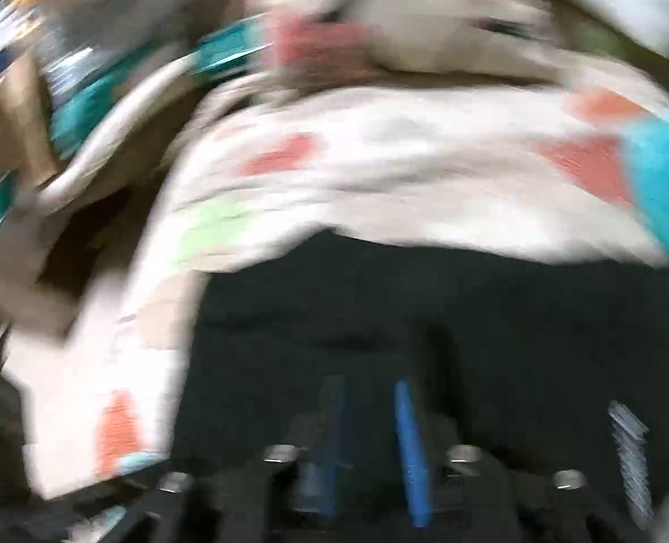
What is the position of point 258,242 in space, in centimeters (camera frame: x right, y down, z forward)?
(-6.8, -2.6, 30.5)

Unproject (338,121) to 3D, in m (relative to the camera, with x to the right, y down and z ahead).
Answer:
(0.001, -0.167, 0.364)

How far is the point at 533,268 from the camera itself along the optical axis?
19.5 centimetres

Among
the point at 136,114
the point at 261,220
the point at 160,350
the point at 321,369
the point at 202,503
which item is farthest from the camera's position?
the point at 136,114

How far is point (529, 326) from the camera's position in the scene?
175 millimetres

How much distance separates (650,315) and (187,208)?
1.457 feet

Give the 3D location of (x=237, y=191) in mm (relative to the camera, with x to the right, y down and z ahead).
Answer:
(-103, -85, 354)

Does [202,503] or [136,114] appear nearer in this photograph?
[202,503]

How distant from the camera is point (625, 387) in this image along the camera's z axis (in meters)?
0.135

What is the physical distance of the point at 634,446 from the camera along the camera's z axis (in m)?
0.114

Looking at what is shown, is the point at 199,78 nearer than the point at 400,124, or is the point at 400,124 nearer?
the point at 400,124

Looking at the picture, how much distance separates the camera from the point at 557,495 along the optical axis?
53mm

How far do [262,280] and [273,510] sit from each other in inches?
8.54

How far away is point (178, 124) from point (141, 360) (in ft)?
1.375

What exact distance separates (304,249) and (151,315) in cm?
16.9

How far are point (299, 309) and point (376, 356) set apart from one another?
2.80 inches

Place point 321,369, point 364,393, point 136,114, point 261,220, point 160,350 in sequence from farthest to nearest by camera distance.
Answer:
point 136,114 > point 261,220 > point 160,350 > point 321,369 > point 364,393

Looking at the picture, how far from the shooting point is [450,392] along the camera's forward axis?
17.2 centimetres

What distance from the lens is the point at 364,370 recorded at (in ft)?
0.652

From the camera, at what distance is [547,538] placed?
0.148 ft

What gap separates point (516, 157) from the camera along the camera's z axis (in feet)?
0.833

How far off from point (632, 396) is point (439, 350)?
0.398ft

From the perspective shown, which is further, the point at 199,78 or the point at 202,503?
the point at 199,78
